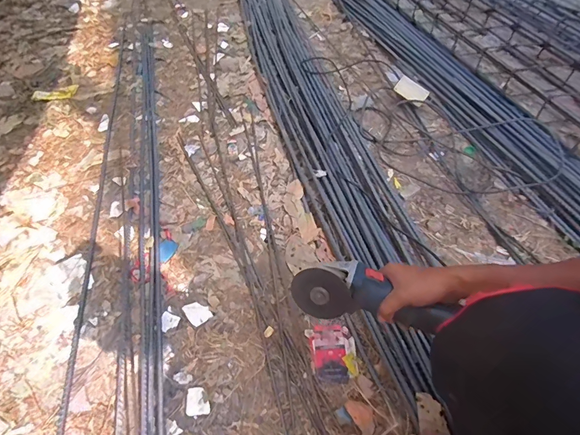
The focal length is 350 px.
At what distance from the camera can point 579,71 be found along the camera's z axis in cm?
114.6

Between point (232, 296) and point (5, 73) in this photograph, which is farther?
point (5, 73)

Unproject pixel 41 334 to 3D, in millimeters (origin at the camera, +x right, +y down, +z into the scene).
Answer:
(-515, 243, 721)

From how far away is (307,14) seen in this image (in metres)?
1.504

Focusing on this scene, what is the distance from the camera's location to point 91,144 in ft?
3.519

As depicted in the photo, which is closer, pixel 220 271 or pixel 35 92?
pixel 220 271

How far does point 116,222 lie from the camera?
900 millimetres

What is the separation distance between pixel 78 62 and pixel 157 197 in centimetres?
81.8

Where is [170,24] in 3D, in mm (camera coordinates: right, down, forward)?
(-511, -824, 1494)

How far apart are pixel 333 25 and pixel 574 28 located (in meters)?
0.832

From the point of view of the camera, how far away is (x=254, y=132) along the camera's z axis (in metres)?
1.105

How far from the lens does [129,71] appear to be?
130.4 centimetres

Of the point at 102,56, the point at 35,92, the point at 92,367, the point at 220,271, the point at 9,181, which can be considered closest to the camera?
the point at 92,367

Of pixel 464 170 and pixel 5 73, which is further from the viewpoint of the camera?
pixel 5 73

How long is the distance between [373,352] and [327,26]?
4.280 feet

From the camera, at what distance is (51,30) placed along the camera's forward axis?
1.476 m

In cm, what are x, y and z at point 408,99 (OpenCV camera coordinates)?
(37.2, -37.1, 111.9)

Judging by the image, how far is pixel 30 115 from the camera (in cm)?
114.1

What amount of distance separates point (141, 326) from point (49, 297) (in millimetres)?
241

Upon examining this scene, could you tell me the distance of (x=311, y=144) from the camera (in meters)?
1.028

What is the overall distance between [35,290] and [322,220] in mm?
677

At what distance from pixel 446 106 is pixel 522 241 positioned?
1.602ft

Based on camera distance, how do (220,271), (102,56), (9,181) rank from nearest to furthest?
(220,271) → (9,181) → (102,56)
